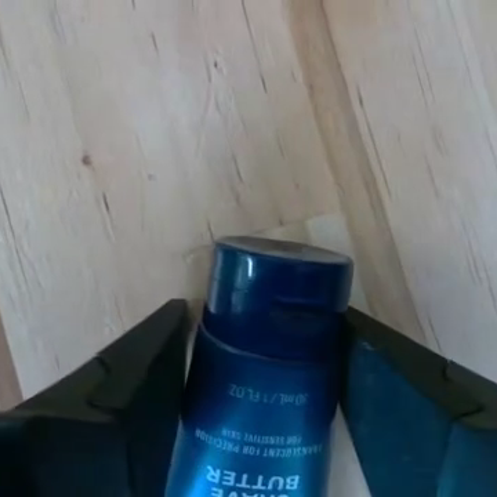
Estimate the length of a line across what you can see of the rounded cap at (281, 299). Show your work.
True span ≈ 2.8 cm
Edge pixels: (210, 287), (343, 310)
Span in the image = √((343 − 210)² + (310 − 287)²) = 135 px
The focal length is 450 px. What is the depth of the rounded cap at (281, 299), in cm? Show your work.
Depth = focal length × true span / span in the image = 450 × 2.8 / 135 = 9.3 cm
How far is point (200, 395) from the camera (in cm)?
9.1
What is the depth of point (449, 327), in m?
0.11
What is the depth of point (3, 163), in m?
0.10
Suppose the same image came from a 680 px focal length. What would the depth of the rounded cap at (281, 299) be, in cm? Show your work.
Depth = focal length × true span / span in the image = 680 × 2.8 / 135 = 14.1 cm
